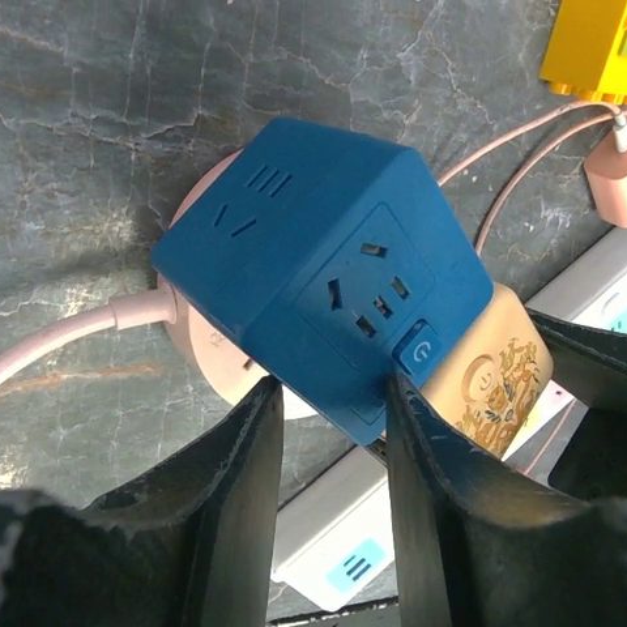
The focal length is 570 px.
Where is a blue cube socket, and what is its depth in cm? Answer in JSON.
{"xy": [319, 257], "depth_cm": 12.0}
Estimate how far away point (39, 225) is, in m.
0.17
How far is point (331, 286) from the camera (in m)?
0.12
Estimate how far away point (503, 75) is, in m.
0.24
